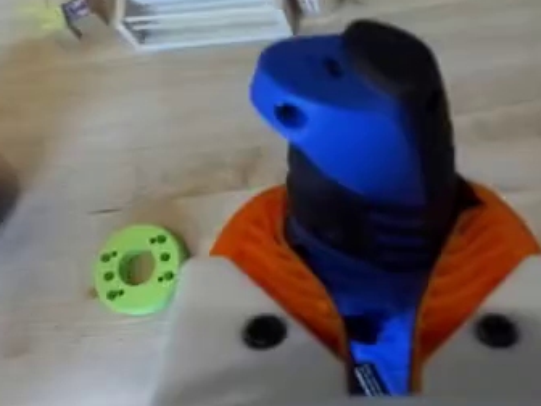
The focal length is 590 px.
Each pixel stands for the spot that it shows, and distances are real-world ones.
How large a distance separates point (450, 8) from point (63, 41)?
481 mm

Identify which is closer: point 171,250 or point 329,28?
point 171,250

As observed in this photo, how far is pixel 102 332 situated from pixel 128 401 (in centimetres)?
7.7

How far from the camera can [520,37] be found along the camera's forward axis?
0.647m

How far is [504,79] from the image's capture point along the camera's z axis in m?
0.631

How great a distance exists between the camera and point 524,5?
66.2cm

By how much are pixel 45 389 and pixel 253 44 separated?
436mm

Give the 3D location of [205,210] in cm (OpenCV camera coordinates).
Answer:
(-6.8, 0.7, 65.8)

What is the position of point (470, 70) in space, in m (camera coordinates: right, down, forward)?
(0.229, -0.153, 0.646)

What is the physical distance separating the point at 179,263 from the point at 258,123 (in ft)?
0.597

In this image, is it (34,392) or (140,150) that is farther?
(140,150)

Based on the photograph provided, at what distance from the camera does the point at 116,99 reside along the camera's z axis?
74.9 cm

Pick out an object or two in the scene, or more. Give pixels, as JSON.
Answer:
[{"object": "blue screwdriver", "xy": [356, 118]}]

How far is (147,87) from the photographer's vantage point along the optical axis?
74.2 centimetres

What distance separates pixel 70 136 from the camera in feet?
2.436

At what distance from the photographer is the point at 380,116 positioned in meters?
0.147

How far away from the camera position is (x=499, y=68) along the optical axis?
2.093 ft

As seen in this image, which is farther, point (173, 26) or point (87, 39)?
point (87, 39)
